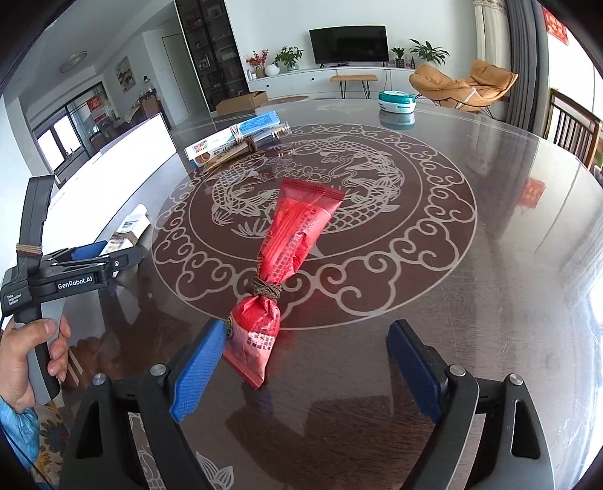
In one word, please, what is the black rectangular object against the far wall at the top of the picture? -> Television
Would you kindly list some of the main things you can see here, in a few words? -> Table, gripper, wrapped packet, television, plants, armchair, hand
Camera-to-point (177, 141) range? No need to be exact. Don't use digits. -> Forty-eight centimetres
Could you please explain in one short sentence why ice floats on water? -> Ice floats because it is less dense than liquid water.
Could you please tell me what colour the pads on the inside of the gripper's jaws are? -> Dark blue
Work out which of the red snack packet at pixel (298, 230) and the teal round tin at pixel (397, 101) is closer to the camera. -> The red snack packet
